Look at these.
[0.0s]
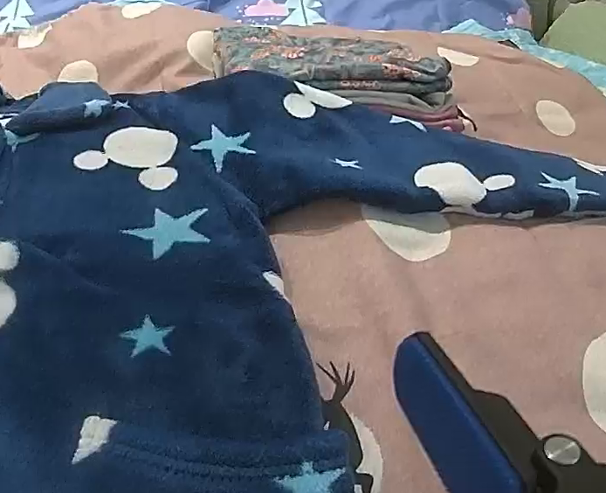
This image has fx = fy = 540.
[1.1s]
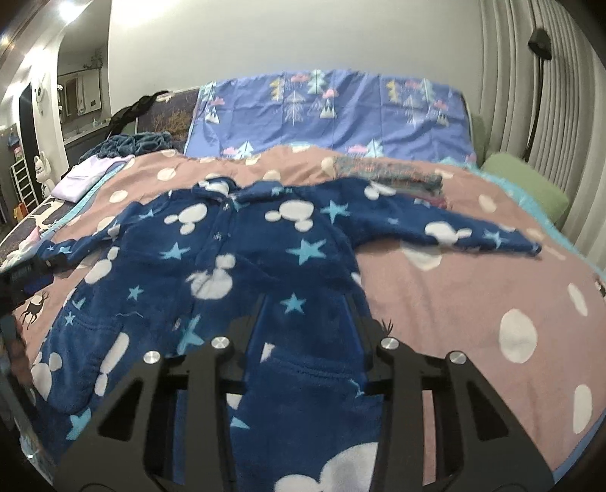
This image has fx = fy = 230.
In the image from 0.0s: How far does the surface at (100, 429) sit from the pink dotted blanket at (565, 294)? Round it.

about 29 cm

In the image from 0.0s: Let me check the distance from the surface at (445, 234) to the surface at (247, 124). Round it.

about 18 cm

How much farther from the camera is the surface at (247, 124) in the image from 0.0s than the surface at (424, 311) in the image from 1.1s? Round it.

20 cm

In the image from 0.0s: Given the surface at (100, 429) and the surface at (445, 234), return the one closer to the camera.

the surface at (100, 429)

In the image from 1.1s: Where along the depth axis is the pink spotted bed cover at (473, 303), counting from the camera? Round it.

about 22 cm

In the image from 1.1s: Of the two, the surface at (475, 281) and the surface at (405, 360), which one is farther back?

the surface at (475, 281)

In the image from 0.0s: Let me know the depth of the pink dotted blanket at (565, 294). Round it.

about 33 cm

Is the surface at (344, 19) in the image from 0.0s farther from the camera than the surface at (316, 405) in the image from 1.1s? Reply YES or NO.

YES

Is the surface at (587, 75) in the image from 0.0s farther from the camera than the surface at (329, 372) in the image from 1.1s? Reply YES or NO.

YES

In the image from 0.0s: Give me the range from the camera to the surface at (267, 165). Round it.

about 38 cm

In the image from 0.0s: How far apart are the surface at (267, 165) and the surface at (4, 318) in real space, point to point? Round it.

about 21 cm

